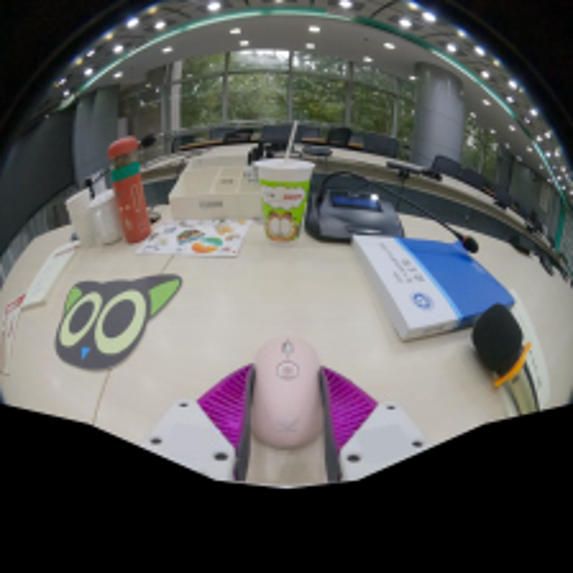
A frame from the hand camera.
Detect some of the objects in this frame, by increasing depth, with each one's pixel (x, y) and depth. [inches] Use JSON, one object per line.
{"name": "blue and white box", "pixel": [425, 287], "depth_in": 10.3}
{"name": "red bottle", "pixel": [124, 154], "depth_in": 10.4}
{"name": "green paper cup", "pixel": [282, 182], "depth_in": 11.5}
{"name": "black conference microphone", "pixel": [469, 244], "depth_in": 13.0}
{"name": "black foam microphone", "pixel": [149, 139], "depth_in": 13.4}
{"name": "colorful sticker sheet", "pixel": [213, 239], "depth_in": 15.1}
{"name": "beige organizer tray", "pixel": [213, 188], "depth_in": 17.4}

